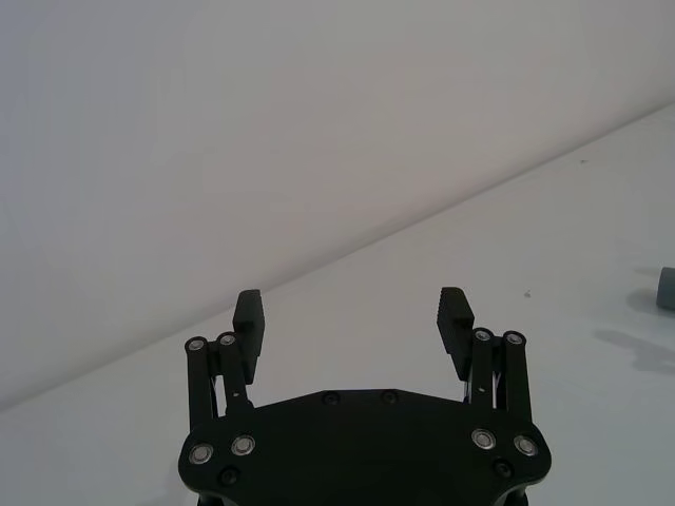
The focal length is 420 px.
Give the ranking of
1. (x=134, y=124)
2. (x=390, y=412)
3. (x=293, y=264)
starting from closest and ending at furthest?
1. (x=390, y=412)
2. (x=134, y=124)
3. (x=293, y=264)

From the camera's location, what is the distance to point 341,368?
328 millimetres

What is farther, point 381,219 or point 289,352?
point 381,219

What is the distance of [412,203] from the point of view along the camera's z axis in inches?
20.17

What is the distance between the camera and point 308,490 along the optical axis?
0.090m

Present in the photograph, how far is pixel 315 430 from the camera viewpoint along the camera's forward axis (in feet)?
0.341

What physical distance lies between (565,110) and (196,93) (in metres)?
0.499

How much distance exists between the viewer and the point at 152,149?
349 mm

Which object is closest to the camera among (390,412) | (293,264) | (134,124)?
(390,412)

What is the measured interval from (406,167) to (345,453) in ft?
1.392

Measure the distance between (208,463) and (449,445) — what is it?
0.057 meters

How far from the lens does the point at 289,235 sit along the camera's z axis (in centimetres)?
44.6

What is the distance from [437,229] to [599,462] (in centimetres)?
28.5

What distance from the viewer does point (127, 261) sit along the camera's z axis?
1.243 ft

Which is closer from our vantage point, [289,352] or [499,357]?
[499,357]

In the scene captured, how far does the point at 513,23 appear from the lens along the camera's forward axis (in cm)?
48.4

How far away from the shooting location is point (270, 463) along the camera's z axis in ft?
0.316

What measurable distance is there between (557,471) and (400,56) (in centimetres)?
38.4

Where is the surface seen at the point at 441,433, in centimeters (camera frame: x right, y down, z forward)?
(2.6, 4.4, 10.2)

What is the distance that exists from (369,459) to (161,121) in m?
0.333

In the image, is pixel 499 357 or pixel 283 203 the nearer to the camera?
pixel 499 357

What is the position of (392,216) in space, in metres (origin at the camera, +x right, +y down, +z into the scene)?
(0.068, -0.046, 0.505)

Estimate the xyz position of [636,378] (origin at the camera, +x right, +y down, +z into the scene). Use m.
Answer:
(0.193, 0.080, 0.264)
